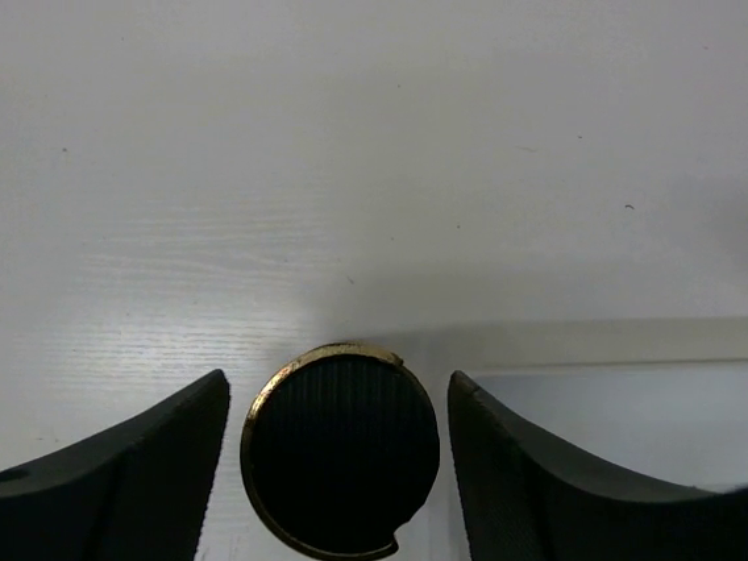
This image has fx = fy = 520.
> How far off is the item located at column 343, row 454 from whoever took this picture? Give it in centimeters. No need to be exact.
10 cm
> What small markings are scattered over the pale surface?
Small dark specks
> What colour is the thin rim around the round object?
Gold
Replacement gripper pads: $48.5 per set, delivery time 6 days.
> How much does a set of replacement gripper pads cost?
A set of replacement gripper pads costs $48.5.
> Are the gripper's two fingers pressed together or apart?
The two fingers are apart, with a gap between them.
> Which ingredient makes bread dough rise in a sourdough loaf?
Sourdough starter (wild yeast)
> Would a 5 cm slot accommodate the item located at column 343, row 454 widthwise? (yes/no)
Yes
